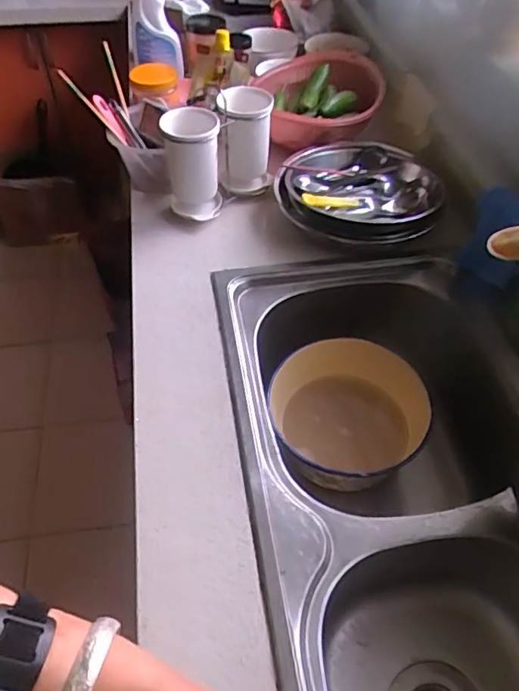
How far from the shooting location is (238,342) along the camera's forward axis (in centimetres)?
74.5

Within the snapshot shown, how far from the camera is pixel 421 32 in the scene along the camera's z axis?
113.8 cm

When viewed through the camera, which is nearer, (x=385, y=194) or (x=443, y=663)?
(x=443, y=663)

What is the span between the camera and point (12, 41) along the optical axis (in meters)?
1.66

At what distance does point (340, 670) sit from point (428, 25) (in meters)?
1.16

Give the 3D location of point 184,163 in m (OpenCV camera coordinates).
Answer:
(-0.122, -0.299, 0.908)

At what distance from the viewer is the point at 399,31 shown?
117.6 centimetres

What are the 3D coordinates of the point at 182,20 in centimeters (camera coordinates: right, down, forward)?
(-17.3, -73.2, 124.4)

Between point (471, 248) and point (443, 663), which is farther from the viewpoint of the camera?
point (471, 248)

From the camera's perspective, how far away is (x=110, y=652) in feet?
1.08

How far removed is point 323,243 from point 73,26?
4.169 ft

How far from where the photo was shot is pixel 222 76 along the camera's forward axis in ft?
3.40

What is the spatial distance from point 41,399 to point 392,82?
1.19 metres

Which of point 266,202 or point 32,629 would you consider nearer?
point 32,629

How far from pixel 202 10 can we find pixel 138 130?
425 millimetres

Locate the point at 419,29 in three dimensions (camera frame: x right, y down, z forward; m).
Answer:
(0.329, -0.650, 1.136)

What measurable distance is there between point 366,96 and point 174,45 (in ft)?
1.49

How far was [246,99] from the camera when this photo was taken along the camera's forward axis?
34.51 inches

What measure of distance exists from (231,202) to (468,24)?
58.4 cm

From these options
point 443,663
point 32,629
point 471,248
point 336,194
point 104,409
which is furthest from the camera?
point 104,409

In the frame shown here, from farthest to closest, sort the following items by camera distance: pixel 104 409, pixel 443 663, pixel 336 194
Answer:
pixel 104 409 > pixel 336 194 > pixel 443 663

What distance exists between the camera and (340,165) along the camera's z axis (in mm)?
951

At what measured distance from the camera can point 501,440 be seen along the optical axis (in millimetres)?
726
